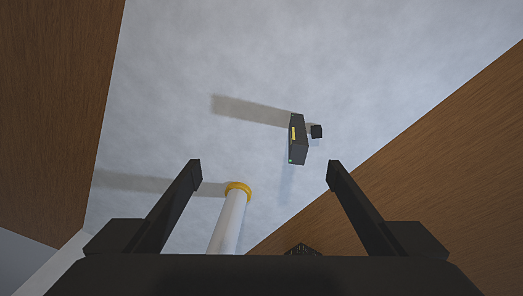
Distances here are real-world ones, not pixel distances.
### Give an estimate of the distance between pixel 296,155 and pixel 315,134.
14 cm.

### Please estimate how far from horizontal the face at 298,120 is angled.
90 deg.

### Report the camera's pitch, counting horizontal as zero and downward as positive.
58 deg.

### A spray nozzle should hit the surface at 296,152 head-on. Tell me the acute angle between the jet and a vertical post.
0 deg.

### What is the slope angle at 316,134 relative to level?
0 deg.

